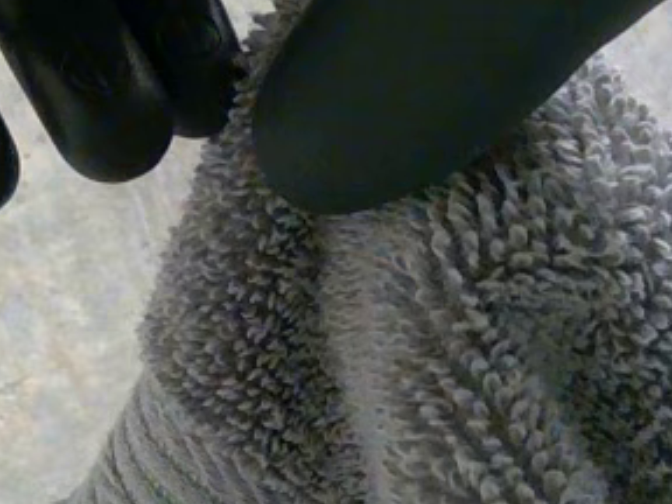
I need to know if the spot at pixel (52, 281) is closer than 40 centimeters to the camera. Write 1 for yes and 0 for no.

0

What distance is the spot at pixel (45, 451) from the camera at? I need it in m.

about 0.685 meters

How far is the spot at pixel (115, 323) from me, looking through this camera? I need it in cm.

about 70.4 centimeters

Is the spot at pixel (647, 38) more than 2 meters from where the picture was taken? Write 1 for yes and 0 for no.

0

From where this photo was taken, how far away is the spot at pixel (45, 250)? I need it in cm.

about 67.5 centimeters

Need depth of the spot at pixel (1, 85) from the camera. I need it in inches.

about 25.7 inches

